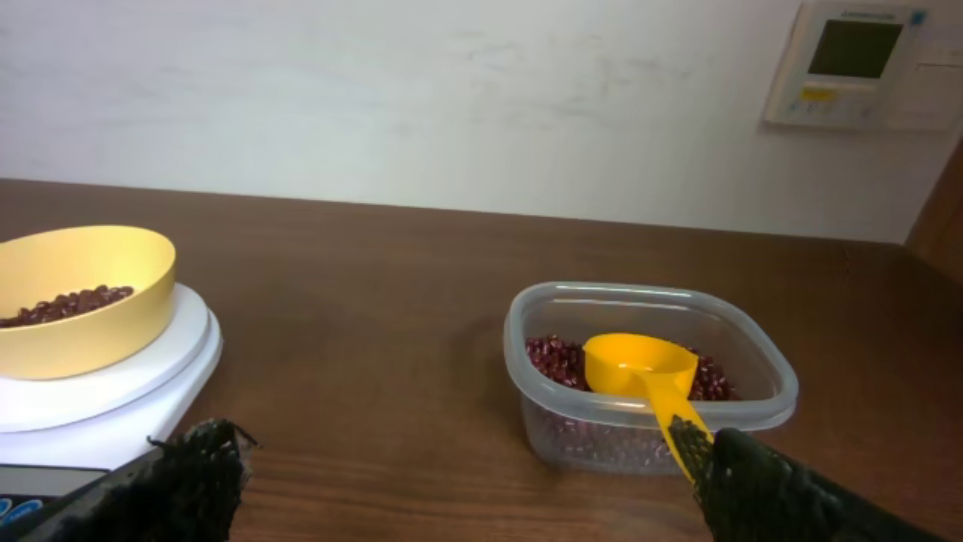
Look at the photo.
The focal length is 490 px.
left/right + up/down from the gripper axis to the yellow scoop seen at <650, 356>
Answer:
right 0.111 metres and down 0.111 metres
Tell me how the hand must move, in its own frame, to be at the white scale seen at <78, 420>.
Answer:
left 0.219 metres, down 0.114 metres and forward 0.134 metres
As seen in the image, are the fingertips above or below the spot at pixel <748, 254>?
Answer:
below
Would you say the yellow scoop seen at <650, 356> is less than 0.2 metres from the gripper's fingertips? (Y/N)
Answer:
N
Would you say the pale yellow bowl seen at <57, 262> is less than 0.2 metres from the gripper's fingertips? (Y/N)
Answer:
N
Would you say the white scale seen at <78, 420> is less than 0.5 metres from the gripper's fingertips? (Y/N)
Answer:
Y
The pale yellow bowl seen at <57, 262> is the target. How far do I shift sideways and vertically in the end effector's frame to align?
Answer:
left 0.287 metres and down 0.061 metres
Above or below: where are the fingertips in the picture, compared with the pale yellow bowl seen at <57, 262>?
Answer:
below
